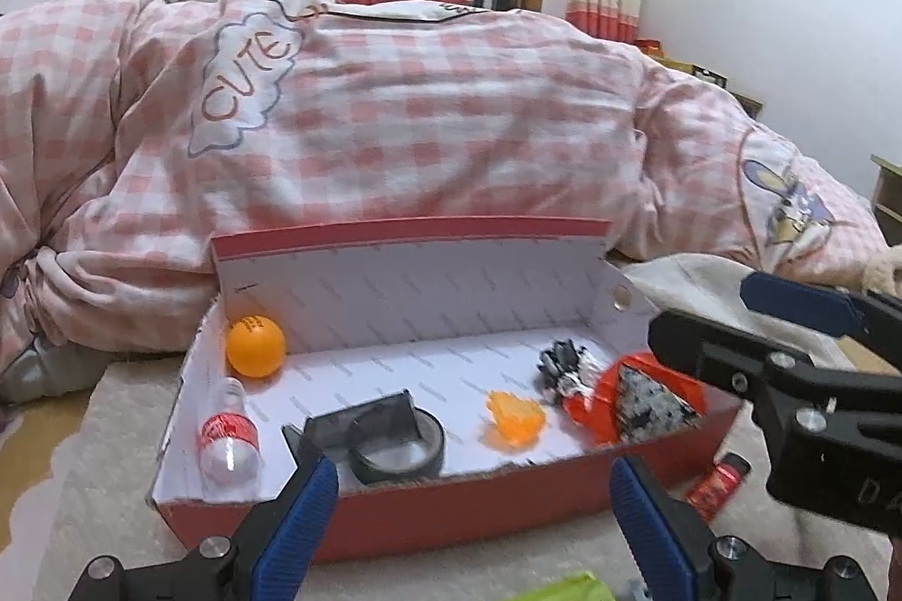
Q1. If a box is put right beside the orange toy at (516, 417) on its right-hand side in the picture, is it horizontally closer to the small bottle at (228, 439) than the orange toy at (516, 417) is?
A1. no

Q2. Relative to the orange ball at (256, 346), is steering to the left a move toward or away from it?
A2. toward

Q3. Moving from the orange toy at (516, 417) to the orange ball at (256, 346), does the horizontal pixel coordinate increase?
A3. no

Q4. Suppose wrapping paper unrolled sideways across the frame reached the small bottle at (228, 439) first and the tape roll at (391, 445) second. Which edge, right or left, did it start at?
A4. left

